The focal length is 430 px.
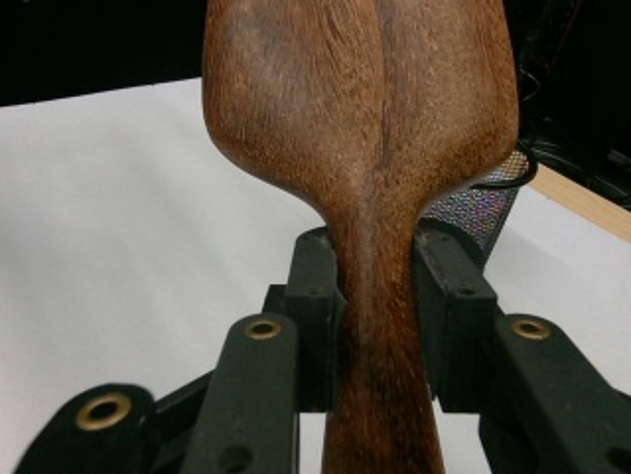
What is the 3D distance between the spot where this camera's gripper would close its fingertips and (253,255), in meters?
0.218

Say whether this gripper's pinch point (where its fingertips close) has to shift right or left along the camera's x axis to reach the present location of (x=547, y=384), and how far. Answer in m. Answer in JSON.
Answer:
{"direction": "right", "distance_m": 0.016}

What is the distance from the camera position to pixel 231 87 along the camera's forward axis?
4.23 inches

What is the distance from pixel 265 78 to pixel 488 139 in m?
0.056

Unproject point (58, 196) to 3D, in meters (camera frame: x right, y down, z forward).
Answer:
(-0.207, -0.033, 0.355)

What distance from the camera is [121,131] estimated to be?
17.37 inches

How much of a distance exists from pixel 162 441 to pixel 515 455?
5.1 centimetres

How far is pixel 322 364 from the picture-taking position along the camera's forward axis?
7.3 cm

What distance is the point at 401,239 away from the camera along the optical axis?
0.307ft

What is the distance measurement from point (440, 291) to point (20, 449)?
0.231 m

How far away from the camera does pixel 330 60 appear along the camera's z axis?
3.89 inches

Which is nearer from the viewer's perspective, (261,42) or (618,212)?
(261,42)

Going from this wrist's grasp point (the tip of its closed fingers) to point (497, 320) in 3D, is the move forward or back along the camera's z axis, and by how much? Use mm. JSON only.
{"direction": "back", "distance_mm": 43}

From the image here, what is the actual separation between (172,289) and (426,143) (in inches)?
9.25

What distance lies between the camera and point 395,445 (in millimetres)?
77

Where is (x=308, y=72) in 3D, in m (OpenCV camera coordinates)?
(-0.001, -0.038, 0.100)

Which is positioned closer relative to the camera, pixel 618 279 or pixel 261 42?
pixel 261 42

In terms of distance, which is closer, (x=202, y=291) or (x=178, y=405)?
(x=178, y=405)

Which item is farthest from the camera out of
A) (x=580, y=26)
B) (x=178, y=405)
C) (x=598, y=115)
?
(x=580, y=26)

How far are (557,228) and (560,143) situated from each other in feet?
5.342

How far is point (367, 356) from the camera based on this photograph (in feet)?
0.277

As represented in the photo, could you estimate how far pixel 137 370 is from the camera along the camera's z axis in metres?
0.245

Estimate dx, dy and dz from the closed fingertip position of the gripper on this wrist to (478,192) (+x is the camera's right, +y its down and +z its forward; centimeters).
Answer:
(8.1, -3.2, 13.5)

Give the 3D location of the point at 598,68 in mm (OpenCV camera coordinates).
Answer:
(1037, -619, 1508)

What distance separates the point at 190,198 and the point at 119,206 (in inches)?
2.17

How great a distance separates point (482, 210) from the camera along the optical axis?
0.258 m

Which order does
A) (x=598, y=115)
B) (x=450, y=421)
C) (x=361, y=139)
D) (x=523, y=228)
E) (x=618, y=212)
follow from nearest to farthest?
(x=361, y=139)
(x=450, y=421)
(x=523, y=228)
(x=618, y=212)
(x=598, y=115)
